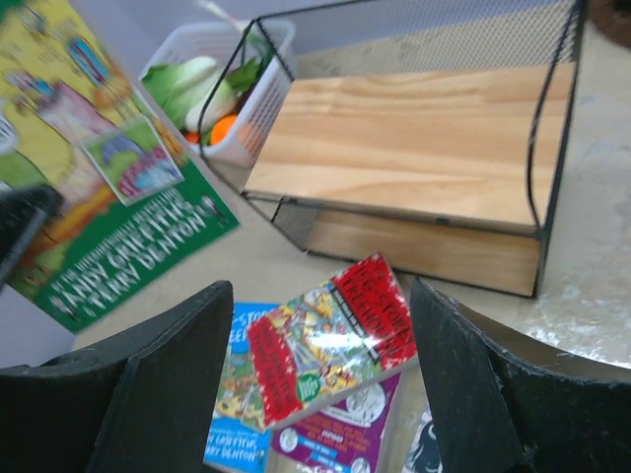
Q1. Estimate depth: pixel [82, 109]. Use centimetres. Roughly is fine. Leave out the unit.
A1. 19

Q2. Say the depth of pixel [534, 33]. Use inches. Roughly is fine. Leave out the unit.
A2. 21

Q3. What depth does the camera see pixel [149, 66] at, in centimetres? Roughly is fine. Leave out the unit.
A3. 77

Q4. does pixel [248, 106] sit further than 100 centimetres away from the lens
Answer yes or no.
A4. No.

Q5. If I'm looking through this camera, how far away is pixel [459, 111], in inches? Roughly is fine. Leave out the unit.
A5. 13

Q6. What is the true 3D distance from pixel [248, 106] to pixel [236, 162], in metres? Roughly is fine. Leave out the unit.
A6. 0.10

